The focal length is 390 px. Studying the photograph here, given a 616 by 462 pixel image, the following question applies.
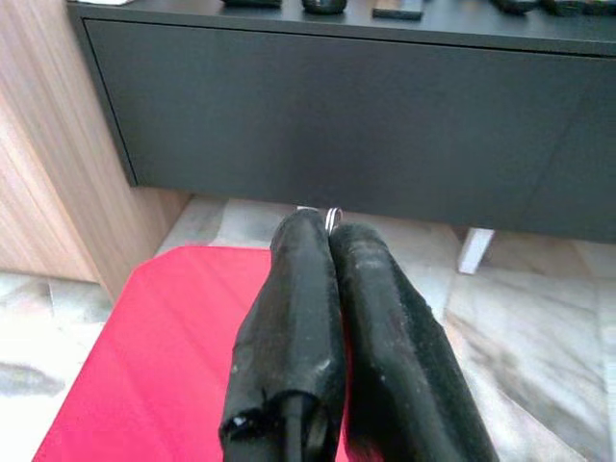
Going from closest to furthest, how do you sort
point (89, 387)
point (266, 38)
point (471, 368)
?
point (89, 387) < point (266, 38) < point (471, 368)

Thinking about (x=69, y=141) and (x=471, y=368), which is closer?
(x=69, y=141)

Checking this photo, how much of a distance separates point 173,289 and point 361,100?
0.422 meters

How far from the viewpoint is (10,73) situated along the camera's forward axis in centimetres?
51.6

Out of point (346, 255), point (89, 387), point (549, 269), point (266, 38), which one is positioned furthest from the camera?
point (549, 269)

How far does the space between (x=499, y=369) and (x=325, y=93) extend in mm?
624

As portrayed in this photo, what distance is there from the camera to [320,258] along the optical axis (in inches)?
2.71

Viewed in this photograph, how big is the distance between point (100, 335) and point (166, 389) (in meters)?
0.080

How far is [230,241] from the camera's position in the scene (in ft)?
3.269

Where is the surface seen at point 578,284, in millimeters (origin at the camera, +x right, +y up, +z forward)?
(647, -132, 910)

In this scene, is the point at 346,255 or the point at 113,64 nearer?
the point at 346,255

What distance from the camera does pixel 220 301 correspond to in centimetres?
33.9

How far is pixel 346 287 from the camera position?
0.067 metres

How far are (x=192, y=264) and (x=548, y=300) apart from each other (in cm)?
84.4

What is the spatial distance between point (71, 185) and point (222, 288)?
455mm

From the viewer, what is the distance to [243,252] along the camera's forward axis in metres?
0.383

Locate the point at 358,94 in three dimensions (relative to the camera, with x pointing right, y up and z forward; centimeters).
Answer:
(8.1, 21.1, 60.4)

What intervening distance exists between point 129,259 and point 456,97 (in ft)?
2.356

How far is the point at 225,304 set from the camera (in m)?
0.336

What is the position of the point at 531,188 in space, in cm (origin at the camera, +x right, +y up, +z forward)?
(39.3, 7.1, 67.0)

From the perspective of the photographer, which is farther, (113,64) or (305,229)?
(113,64)

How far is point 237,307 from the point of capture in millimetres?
334

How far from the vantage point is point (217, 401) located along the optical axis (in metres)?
0.274
